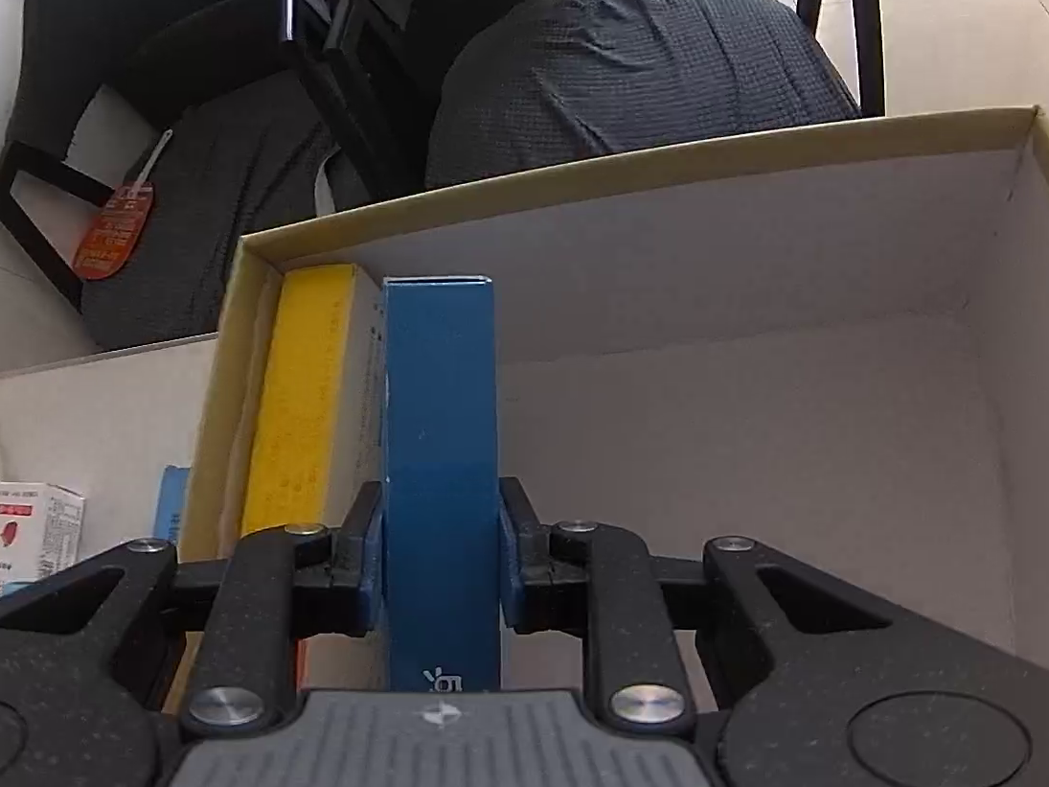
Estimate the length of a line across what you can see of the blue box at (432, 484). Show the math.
Real size ≈ 2.0 cm
Edges: (383, 485), (497, 484)
Size in the image = √((497 − 383)² + (485 − 484)²) = 114 px
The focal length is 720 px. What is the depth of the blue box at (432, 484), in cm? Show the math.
Distance = focal length × real size ÷ size in the image = 720 × 2.0 ÷ 114 = 12.6 cm
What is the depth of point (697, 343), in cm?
26.1
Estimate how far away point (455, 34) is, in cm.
87.0
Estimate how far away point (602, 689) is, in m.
0.061
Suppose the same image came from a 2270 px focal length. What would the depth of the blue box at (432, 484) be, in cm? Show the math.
Distance = focal length × real size ÷ size in the image = 2270 × 2.0 ÷ 114 = 39.8 cm
